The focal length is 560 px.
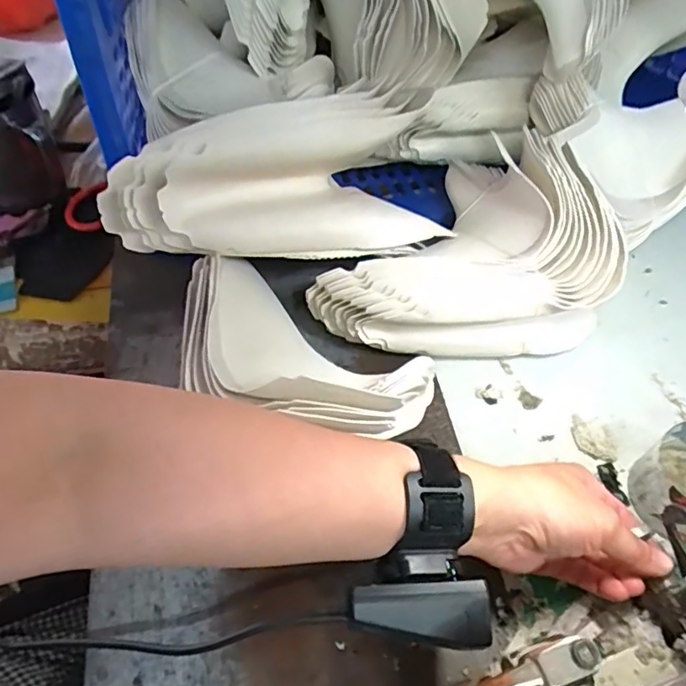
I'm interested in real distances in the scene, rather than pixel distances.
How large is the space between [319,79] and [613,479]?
1.358 ft

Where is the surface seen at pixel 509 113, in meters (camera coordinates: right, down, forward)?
(0.150, -0.207, 0.501)

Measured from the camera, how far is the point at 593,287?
36.9cm

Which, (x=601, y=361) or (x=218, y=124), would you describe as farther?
(x=601, y=361)

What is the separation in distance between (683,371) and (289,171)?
1.162 feet

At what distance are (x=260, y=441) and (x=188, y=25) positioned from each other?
455 mm

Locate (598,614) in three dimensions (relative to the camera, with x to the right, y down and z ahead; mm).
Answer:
(156, 165, 339)

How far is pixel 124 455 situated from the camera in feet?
0.74

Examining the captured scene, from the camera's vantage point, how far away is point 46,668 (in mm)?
344

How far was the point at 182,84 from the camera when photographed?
46.0cm

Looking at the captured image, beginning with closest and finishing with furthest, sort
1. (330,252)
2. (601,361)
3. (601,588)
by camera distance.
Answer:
(601,588)
(330,252)
(601,361)

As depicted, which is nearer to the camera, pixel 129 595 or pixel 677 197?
pixel 129 595

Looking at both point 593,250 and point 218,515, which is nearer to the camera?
point 218,515

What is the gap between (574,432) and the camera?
415 mm

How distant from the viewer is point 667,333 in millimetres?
480

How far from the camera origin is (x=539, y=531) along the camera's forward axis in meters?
0.29

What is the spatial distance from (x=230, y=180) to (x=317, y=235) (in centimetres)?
7.5

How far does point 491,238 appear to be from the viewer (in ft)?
1.38

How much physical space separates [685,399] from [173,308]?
421 millimetres

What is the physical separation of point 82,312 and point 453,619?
0.44 metres

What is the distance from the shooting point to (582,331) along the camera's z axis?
466mm

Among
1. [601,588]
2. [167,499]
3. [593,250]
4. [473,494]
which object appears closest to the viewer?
[167,499]

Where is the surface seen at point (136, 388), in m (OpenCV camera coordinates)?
(-0.091, 0.020, 0.246)
